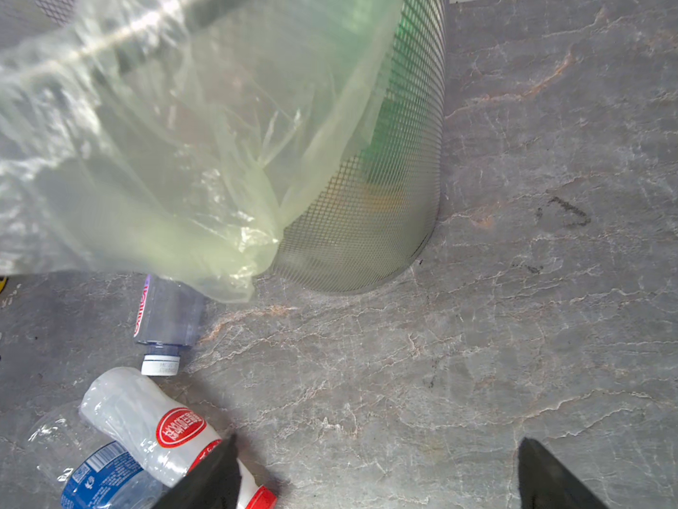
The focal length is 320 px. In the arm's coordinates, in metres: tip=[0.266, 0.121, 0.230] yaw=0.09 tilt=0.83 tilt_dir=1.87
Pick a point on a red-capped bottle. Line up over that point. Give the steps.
Red-capped bottle: pixel (151, 425)
Where the gripper would land: (427, 416)
Gap right in the image ~ -0.246 m
Gap up in the image ~ -0.005 m
Image right, in the arm's axes = (cos(yaw), sin(yaw)) = (cos(0.09), sin(0.09)) = (0.996, 0.090)
Image up, in the arm's axes = (-sin(yaw), cos(yaw)) = (-0.090, 0.996)
Move = gap right * image right + gap up * image up = -0.246 * (0.996, 0.090) + (-0.005) * (-0.090, 0.996) = (-0.245, -0.027) m
Goal = tip + move = (0.266, 0.121) + (-0.245, -0.027) = (0.021, 0.094) m
Distance to move = sqrt((-0.245)**2 + (-0.027)**2) = 0.246 m
Lined up before the move (within 0.02 m)? 0.246 >= 0.02, so no
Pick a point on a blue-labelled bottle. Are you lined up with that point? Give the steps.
Blue-labelled bottle: pixel (106, 490)
Where the gripper would land: (427, 416)
Gap right in the image ~ -0.276 m
Gap up in the image ~ -0.053 m
Image right, in the arm's axes = (cos(yaw), sin(yaw)) = (cos(0.09), sin(0.09)) = (0.996, 0.090)
Image up, in the arm's axes = (-sin(yaw), cos(yaw)) = (-0.090, 0.996)
Move = gap right * image right + gap up * image up = -0.276 * (0.996, 0.090) + (-0.053) * (-0.090, 0.996) = (-0.270, -0.078) m
Goal = tip + move = (0.266, 0.121) + (-0.270, -0.078) = (-0.004, 0.043) m
Distance to move = sqrt((-0.270)**2 + (-0.078)**2) = 0.281 m
Lined up (within 0.02 m)? 0.281 >= 0.02, so no
